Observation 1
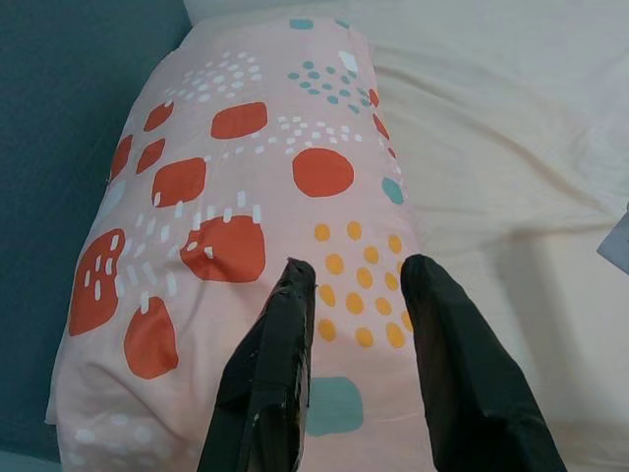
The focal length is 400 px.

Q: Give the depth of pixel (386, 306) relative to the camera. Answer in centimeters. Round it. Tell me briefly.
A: The camera sees pixel (386, 306) at a depth of 29 centimeters.
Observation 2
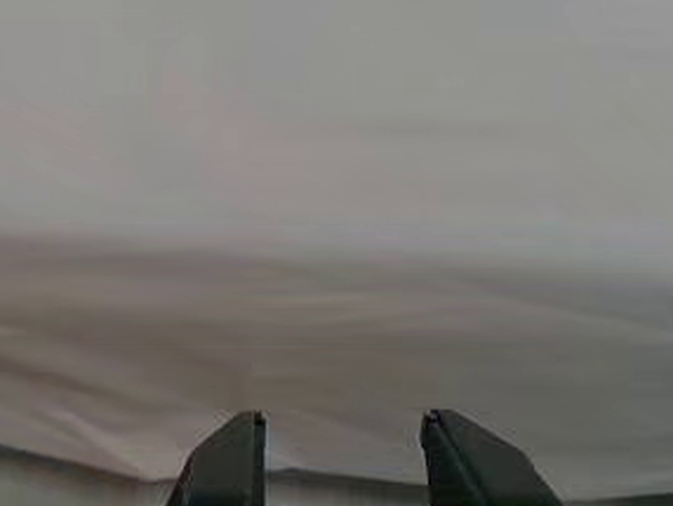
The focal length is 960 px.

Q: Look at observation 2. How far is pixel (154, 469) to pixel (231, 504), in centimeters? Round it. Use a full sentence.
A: Measured in 3D, the distance from pixel (154, 469) to pixel (231, 504) is 45 centimeters.
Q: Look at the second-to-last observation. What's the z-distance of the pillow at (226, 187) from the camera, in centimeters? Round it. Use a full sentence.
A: Looking through the camera, the pillow at (226, 187) is about 34 centimeters away.
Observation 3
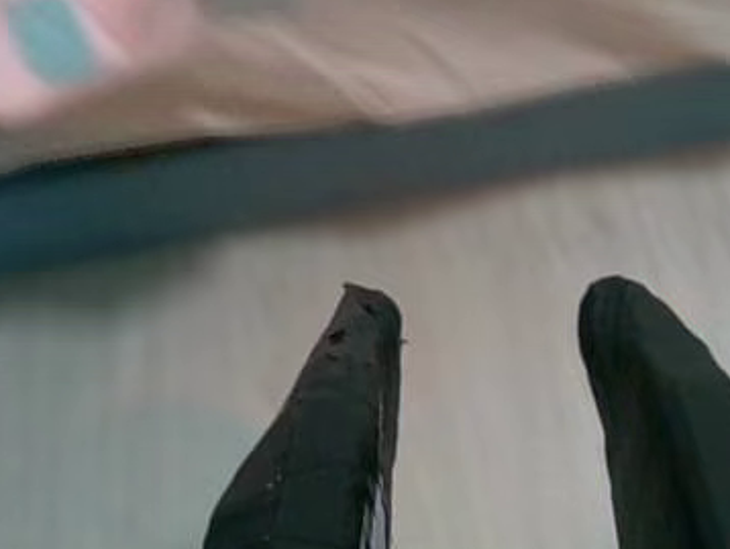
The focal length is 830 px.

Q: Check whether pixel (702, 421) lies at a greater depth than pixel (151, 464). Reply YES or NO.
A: NO
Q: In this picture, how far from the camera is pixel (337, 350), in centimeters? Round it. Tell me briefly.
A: The picture puts pixel (337, 350) at a depth of 9 centimeters.
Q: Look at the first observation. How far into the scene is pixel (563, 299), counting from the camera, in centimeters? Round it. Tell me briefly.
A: The picture puts pixel (563, 299) at a depth of 41 centimeters.
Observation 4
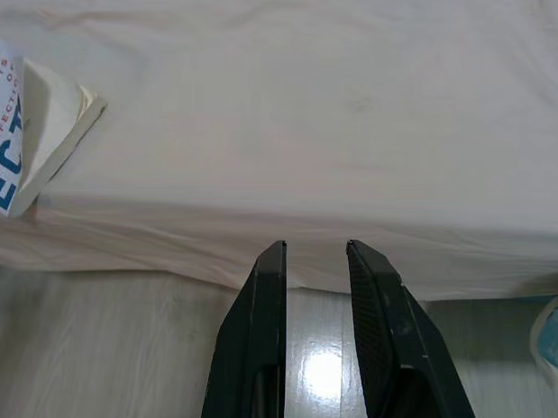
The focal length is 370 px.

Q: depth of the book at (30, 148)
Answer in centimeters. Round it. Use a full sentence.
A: The z-distance from the camera to the book at (30, 148) is 35 centimeters.
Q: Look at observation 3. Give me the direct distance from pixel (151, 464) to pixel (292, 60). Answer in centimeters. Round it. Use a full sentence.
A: In the real scene, pixel (151, 464) and pixel (292, 60) are separated by 46 centimeters, point to point.
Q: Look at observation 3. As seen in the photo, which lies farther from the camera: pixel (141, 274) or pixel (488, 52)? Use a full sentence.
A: Between pixel (141, 274) and pixel (488, 52), the one lying at greater depth is pixel (141, 274).
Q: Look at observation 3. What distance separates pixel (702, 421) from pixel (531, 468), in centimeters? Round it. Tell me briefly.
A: The 3D distance between pixel (702, 421) and pixel (531, 468) comes to 68 centimeters.
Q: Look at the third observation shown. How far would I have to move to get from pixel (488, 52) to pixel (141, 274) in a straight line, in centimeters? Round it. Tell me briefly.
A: From pixel (488, 52) to pixel (141, 274) it is 49 centimeters.
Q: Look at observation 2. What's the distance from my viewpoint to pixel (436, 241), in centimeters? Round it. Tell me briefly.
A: Measured from the camera, pixel (436, 241) is 37 centimeters away.
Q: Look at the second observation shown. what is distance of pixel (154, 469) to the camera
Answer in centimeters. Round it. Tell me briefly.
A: In camera coordinates, pixel (154, 469) has a depth of 51 centimeters.
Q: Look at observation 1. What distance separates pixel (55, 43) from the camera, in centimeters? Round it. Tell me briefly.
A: The range from the camera to pixel (55, 43) is 51 centimeters.
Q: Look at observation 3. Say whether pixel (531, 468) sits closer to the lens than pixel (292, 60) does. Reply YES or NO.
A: NO
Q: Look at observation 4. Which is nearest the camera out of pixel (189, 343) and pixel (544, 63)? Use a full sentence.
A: Out of pixel (189, 343) and pixel (544, 63), closest to the camera is pixel (544, 63).
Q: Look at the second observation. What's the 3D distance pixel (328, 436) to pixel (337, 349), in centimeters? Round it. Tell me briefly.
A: Going straight from pixel (328, 436) to pixel (337, 349) covers 10 centimeters.
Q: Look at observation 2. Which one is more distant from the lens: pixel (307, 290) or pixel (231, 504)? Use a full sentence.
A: Of the two, pixel (307, 290) and pixel (231, 504), the farther is pixel (307, 290).
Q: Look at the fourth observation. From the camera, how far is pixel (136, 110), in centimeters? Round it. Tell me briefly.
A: In camera coordinates, pixel (136, 110) has a depth of 39 centimeters.
